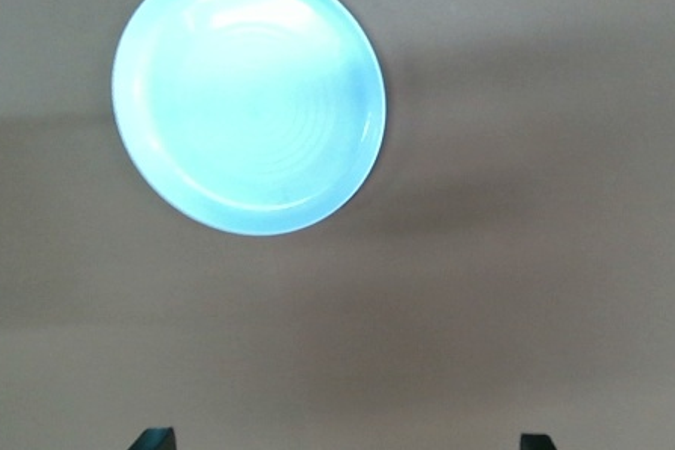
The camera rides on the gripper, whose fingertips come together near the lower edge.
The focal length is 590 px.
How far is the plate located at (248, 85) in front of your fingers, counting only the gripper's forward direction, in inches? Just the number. 10.4
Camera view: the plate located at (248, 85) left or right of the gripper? left
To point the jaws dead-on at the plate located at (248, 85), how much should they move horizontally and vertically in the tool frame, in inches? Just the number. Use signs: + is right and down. (-3.5, -5.3)
